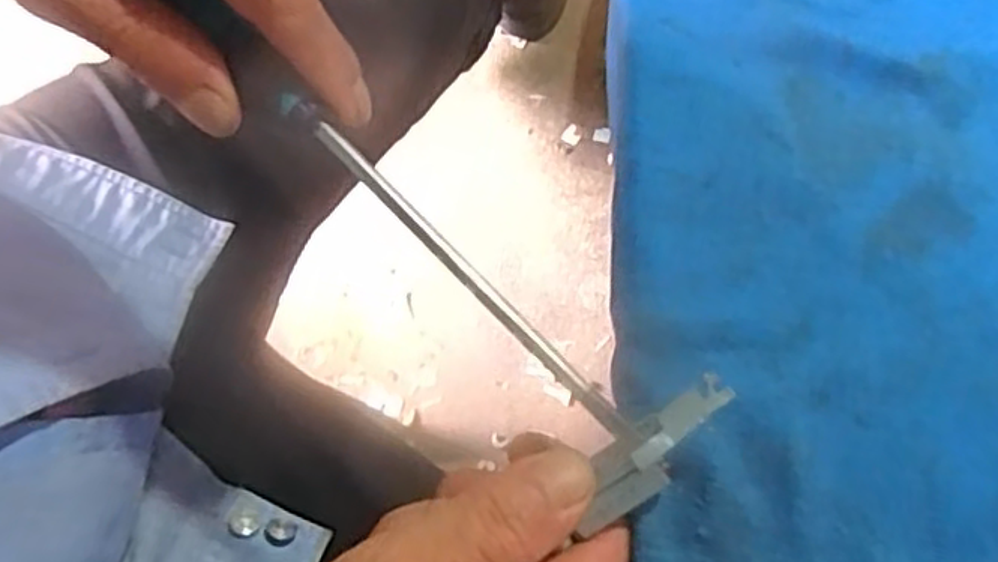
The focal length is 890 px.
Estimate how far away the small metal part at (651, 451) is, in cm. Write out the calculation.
Opposite edges: (580, 532), (733, 396)
Actual span ≈ 6.2 cm
Span in the image = √((733 - 580)² + (532 - 396)²) = 205 px
Distance from the camera = focal length × actual span / span in the image = 890 × 6.2 / 205 = 26.9 cm
